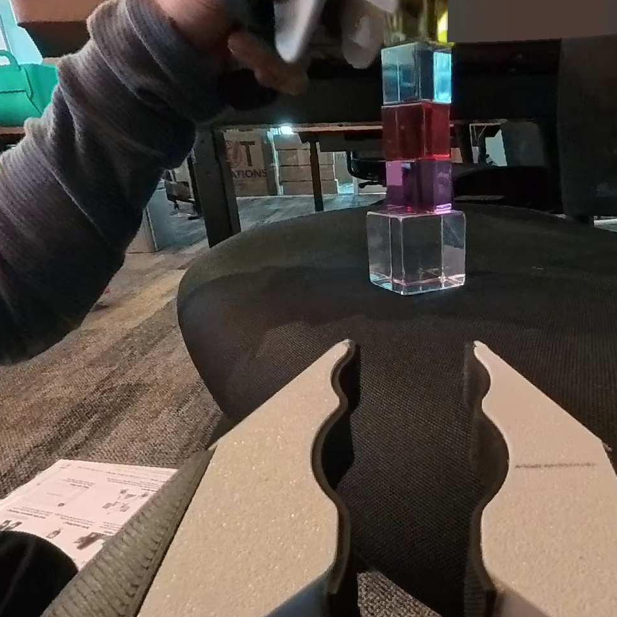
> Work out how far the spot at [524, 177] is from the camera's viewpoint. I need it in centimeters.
137.6 centimeters.
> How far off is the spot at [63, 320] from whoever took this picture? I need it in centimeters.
42.2 centimeters.
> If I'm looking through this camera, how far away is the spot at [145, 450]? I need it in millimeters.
1077 millimeters.
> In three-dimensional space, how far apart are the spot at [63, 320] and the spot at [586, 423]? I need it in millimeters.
380 millimeters.
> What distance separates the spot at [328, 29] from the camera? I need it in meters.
0.332 meters.
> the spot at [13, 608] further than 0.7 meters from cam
No.
